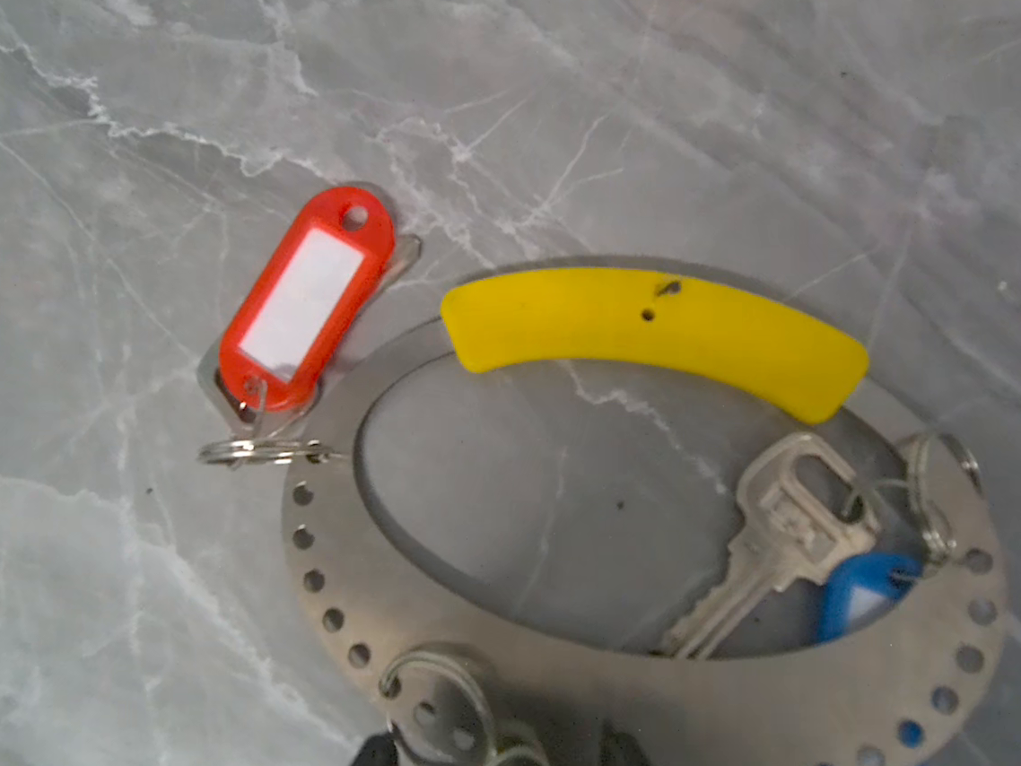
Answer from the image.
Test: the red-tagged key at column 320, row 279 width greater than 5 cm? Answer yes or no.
no
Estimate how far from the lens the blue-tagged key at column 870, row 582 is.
11.2 cm
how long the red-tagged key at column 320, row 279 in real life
5.0 cm
